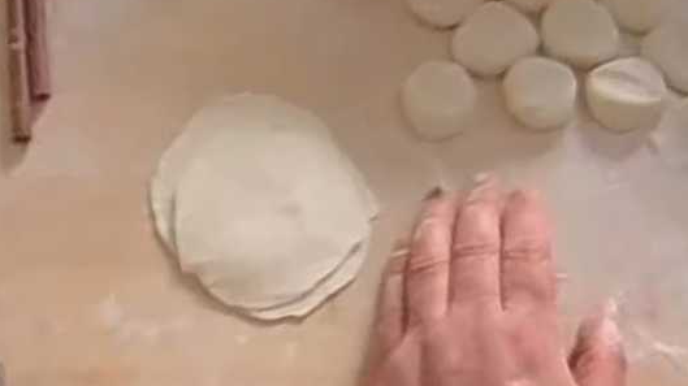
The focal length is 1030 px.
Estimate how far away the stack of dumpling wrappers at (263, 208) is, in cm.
42.0
